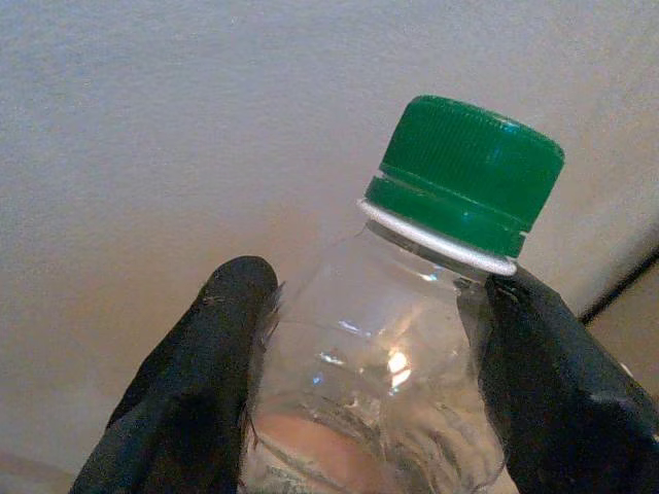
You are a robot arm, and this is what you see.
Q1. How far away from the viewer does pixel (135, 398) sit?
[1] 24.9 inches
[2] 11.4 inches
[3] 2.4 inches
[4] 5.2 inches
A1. [3] 2.4 inches

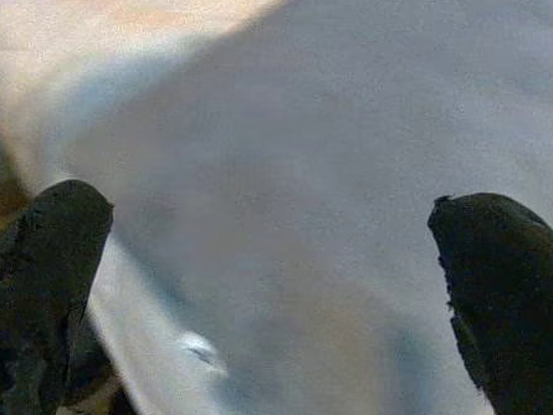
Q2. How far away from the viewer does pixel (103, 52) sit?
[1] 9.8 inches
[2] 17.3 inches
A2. [2] 17.3 inches

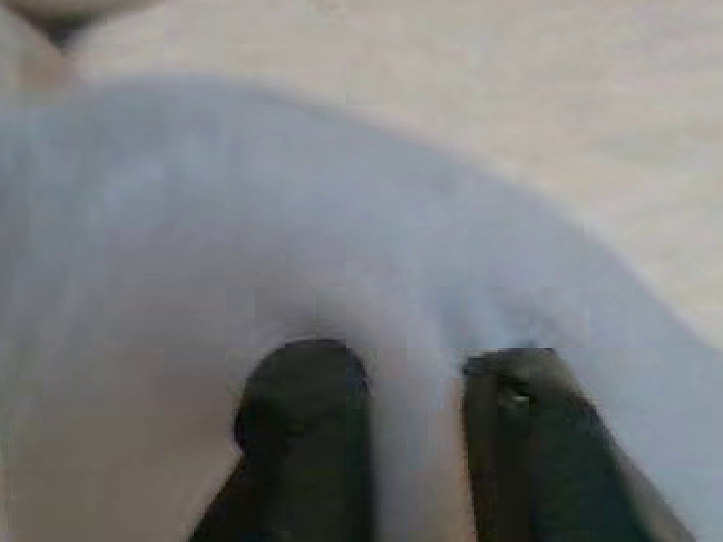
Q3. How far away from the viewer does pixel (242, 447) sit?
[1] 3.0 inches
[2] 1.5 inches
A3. [1] 3.0 inches

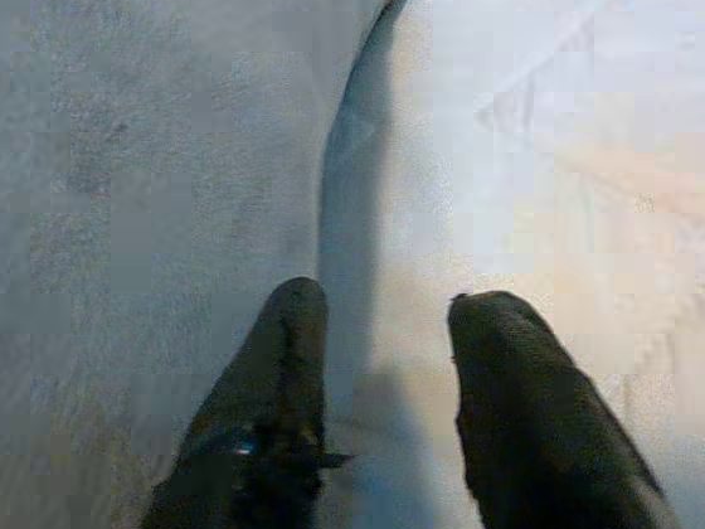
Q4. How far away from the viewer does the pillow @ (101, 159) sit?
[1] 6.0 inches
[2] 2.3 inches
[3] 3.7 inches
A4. [3] 3.7 inches

